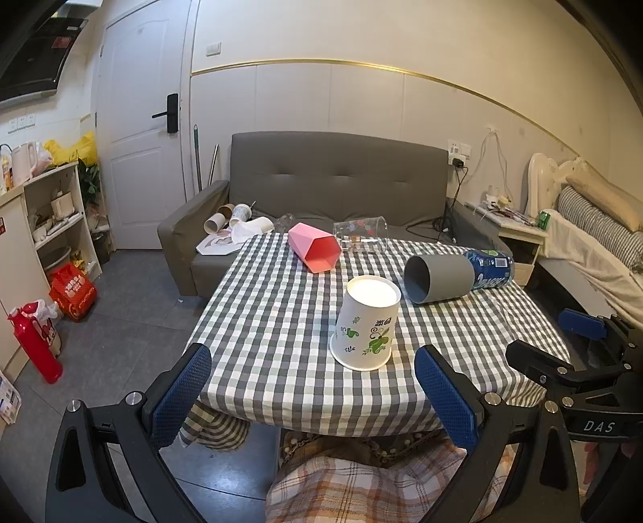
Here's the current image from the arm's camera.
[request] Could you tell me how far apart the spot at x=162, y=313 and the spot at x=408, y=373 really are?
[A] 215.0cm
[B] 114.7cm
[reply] B
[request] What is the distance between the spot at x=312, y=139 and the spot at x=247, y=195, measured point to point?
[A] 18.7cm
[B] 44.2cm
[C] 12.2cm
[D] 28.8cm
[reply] B
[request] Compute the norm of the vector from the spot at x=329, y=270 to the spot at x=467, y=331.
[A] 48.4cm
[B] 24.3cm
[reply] B
